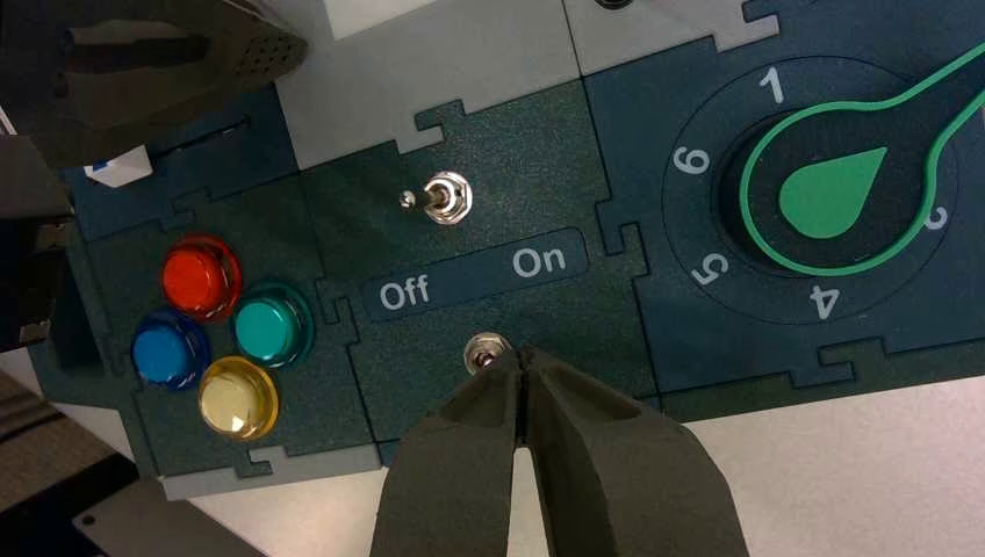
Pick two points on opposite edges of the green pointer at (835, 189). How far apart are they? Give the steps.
Actual span ≈ 1.7 cm
Opposite edges: (828, 161), (845, 231)
Span in the image = sqrt((845 - 828)^2 + (231 - 161)^2) = 72 px
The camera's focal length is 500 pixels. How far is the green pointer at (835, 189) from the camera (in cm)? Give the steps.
Distance = focal length * actual span / span in the image = 500 * 1.7 / 72 = 11.8 cm
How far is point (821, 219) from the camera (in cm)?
11.9
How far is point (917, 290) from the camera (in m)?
0.135
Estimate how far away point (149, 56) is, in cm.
12.7
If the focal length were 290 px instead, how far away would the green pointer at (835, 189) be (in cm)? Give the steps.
Distance = focal length * actual span / span in the image = 290 * 1.7 / 72 = 6.8 cm
